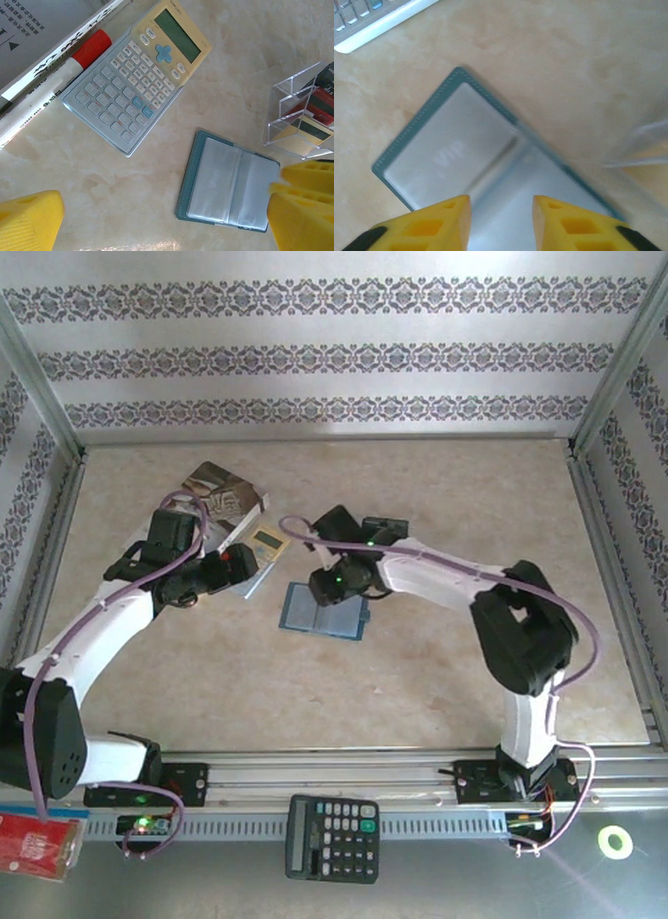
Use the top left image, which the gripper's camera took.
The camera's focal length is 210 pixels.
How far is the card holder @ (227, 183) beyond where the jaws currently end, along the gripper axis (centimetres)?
13.0
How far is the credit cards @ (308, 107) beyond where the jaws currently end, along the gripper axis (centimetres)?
19.2
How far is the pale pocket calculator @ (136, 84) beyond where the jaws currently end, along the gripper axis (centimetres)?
12.6
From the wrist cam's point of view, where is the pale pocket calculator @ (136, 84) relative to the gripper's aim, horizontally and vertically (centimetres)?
left by 2.8 / up by 2.3
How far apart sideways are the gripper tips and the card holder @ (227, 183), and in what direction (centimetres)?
right by 7.8
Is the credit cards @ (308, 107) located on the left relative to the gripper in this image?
No.
